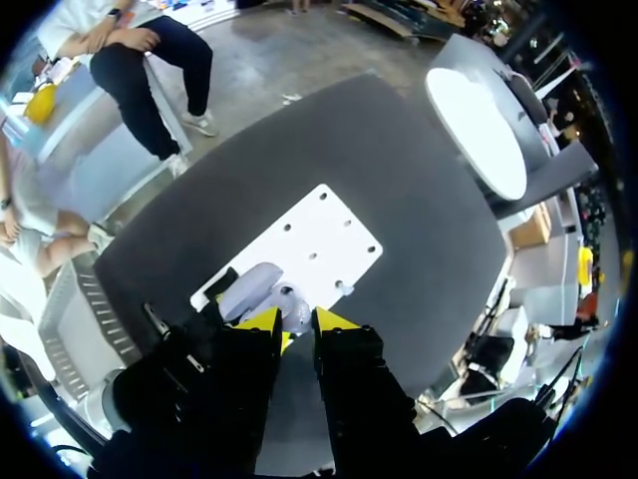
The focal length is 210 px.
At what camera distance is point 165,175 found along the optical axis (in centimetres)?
105.6

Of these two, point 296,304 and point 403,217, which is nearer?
point 296,304

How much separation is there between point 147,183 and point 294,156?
1201 mm

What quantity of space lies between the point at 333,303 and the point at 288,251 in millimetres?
108

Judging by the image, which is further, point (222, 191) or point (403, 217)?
point (403, 217)

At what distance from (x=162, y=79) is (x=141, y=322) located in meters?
1.917

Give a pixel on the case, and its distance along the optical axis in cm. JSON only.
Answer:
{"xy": [252, 289], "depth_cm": 11.8}

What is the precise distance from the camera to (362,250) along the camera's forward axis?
33.6 centimetres

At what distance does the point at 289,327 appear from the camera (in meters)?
0.107

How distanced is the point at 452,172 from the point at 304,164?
35.7 centimetres

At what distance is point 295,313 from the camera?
0.353 ft

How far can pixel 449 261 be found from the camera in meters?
0.362

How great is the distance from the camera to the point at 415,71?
1497 mm

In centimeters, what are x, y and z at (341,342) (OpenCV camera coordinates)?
(1.5, 4.6, 7.9)

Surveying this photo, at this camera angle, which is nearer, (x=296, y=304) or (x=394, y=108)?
(x=296, y=304)

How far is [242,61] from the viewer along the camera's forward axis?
1233 mm

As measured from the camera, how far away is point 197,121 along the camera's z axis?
1.046m

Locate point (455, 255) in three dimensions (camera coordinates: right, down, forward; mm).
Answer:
(315, 48, 366)
